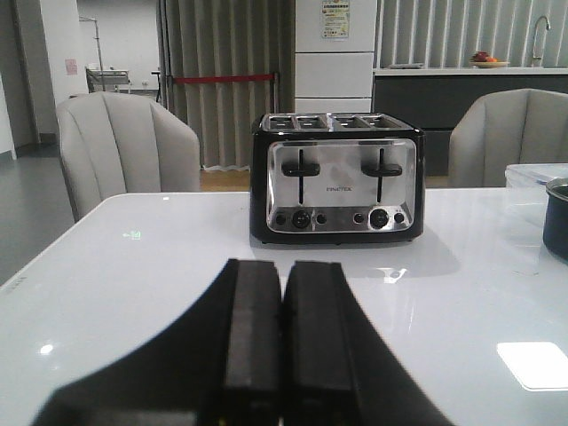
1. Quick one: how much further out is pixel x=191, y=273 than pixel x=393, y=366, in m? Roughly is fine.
0.50 meters
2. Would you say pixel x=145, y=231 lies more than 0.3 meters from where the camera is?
yes
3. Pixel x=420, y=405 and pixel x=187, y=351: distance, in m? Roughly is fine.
0.04 meters
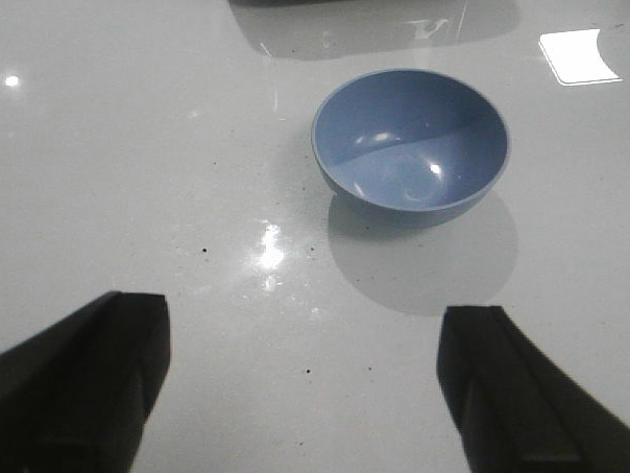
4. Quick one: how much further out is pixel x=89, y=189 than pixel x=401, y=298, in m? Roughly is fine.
0.06 meters
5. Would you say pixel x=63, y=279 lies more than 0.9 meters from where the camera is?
no
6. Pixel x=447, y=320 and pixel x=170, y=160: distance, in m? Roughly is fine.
0.36 meters
